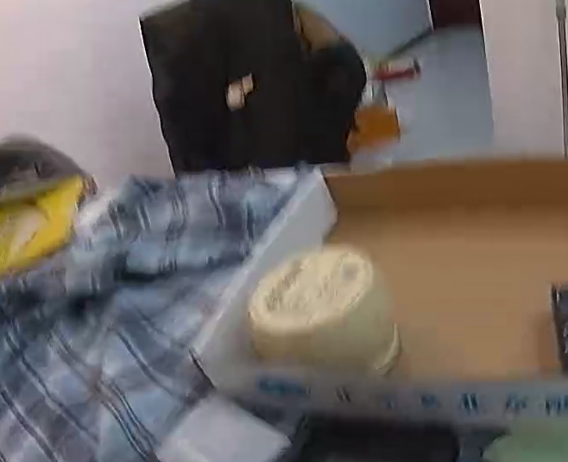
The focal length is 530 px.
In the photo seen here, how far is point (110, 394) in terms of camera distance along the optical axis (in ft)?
0.98

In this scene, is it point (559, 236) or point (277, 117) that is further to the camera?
point (277, 117)

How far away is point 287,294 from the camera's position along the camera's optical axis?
263 millimetres

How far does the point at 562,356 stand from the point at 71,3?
2058 mm

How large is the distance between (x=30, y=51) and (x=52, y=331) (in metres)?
1.63

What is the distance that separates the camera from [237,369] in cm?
24.9

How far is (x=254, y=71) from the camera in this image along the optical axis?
4.963 feet

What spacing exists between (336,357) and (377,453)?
0.160ft

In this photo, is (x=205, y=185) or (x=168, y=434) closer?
(x=168, y=434)

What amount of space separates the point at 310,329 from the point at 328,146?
1446 mm

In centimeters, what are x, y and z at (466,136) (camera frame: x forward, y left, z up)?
(221.8, -77.2, 43.3)

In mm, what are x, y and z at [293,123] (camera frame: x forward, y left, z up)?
(1545, -16, 313)

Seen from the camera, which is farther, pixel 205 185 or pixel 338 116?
pixel 338 116

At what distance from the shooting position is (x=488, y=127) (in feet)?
7.41

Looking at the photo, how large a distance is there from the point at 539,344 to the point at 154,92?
1.57 m

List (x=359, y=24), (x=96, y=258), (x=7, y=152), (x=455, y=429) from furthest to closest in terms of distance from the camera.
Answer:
(x=359, y=24), (x=7, y=152), (x=96, y=258), (x=455, y=429)

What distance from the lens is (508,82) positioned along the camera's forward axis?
1.59 meters

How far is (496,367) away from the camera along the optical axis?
234 millimetres

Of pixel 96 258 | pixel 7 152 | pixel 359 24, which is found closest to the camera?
pixel 96 258

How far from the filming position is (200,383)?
0.994 feet

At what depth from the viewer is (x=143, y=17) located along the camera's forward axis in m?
1.53

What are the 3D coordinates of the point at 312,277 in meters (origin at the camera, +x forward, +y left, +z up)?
(0.267, -0.014, -0.023)

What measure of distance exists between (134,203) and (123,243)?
0.361 ft
